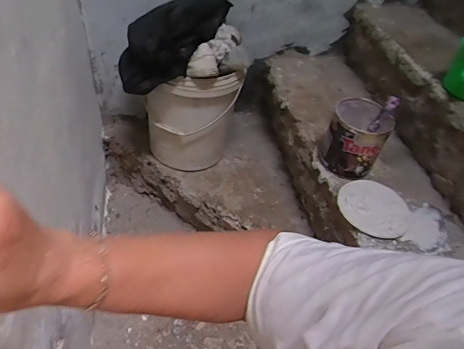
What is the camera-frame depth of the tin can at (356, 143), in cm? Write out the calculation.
Opposite edges: (356, 97), (356, 179)
True size across the view ≈ 21.7 cm
Apparent size = 179 - 97 = 82 px
Focal length ≈ 380 px
Distance from the camera = focal length * true size / apparent size = 380 * 21.7 / 82 = 100.6 cm
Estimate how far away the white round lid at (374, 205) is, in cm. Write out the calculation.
Opposite edges: (338, 192), (409, 225)
True size across the view ≈ 19.2 cm
Apparent size = sqrt((409 - 338)^2 + (225 - 192)^2) = 78 px
Distance from the camera = focal length * true size / apparent size = 380 * 19.2 / 78 = 93.5 cm
